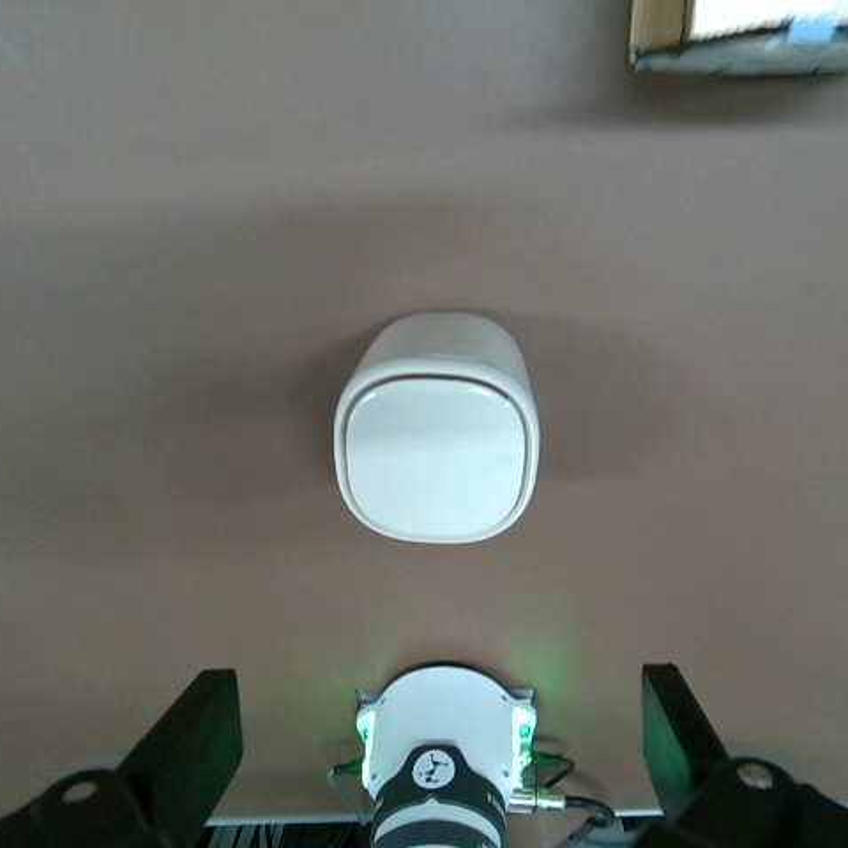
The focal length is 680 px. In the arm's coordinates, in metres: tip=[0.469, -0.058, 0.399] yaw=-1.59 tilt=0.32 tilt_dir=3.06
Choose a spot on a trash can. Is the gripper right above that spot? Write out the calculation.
Trash can: at (439, 451)
Spot straight below the gripper: (488, 263)
Error right in the image ~ -0.031 m
Error up in the image ~ -0.090 m
Image right, in the arm's axes = (cos(yaw), sin(yaw)) = (cos(-1.59), sin(-1.59)) = (-0.019, -1.000)
Image up, in the arm's axes = (-sin(yaw), cos(yaw)) = (1.000, -0.019)
Move = error right * image right + error up * image up = -0.031 * (-0.019, -1.000) + (-0.090) * (1.000, -0.019) = (-0.089, 0.033) m
Target = tip + move = (0.469, -0.058) + (-0.089, 0.033) = (0.380, -0.025) m
Length of the move = sqrt((-0.089)**2 + 0.033**2) = 0.095 m
Lined up (within 0.02 m)? 0.095 >= 0.02, so no
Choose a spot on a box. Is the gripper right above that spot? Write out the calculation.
Box: at (836, 32)
Spot straight below the gripper: (488, 263)
Error right in the image ~ 0.131 m
Error up in the image ~ 0.134 m
Image right, in the arm's axes = (cos(yaw), sin(yaw)) = (cos(-1.59), sin(-1.59)) = (-0.019, -1.000)
Image up, in the arm's axes = (-sin(yaw), cos(yaw)) = (1.000, -0.019)
Move = error right * image right + error up * image up = 0.131 * (-0.019, -1.000) + 0.134 * (1.000, -0.019) = (0.132, -0.134) m
Target = tip + move = (0.469, -0.058) + (0.132, -0.134) = (0.601, -0.192) m
Length of the move = sqrt(0.132**2 + (-0.134)**2) = 0.188 m
Lined up (within 0.02 m)? 0.188 >= 0.02, so no
